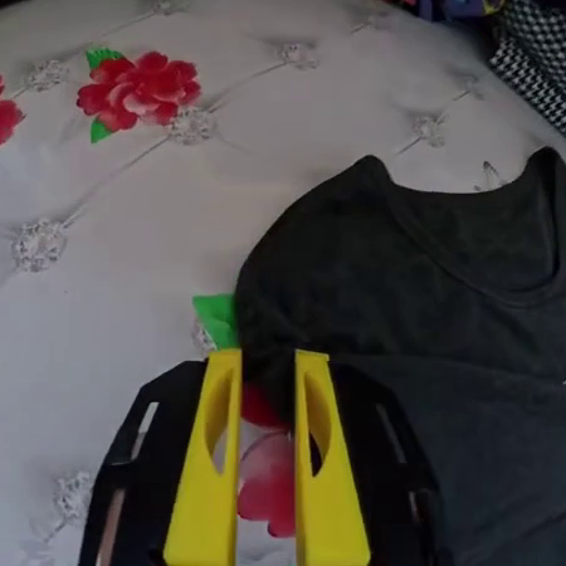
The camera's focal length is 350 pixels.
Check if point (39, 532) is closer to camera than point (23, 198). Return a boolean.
True
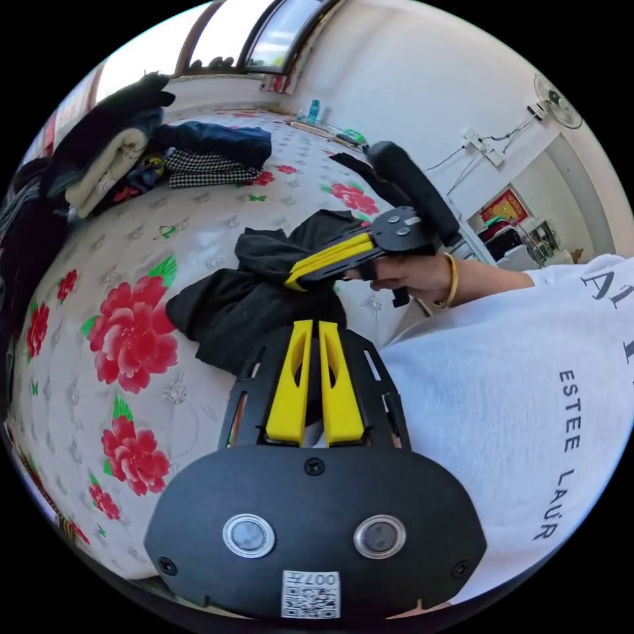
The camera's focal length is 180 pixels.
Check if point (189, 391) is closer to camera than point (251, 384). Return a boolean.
False
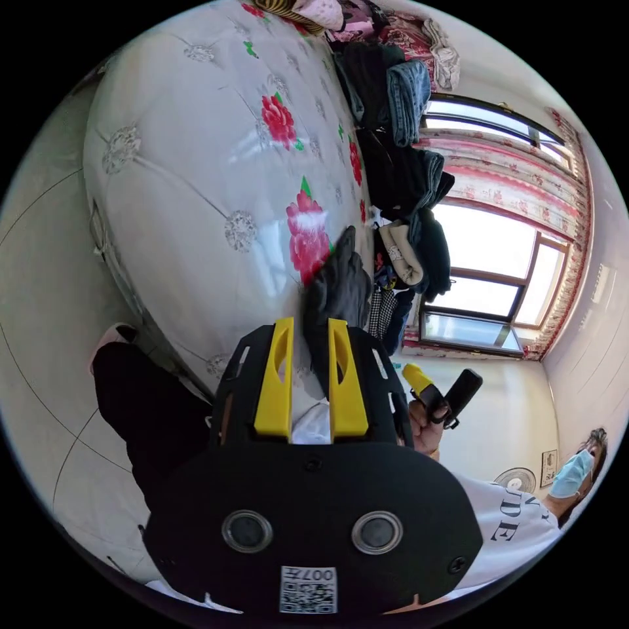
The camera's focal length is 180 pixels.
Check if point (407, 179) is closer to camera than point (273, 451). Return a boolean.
False
